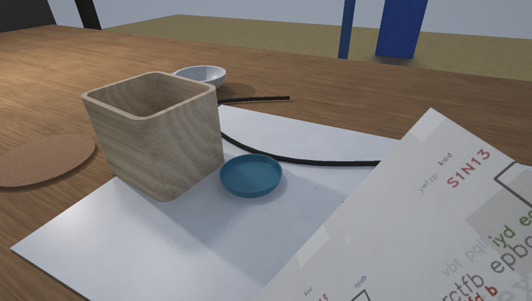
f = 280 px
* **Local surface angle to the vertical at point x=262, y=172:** 90 degrees
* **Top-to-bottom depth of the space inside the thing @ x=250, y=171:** 0.7 centimetres
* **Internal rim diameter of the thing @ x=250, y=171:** 5.5 centimetres
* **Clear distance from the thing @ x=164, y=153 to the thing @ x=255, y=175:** 0.9 centimetres
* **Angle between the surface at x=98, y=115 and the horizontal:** 90 degrees
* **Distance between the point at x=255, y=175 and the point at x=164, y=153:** 8.6 centimetres
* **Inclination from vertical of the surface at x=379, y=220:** 33 degrees
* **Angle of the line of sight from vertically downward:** 57 degrees
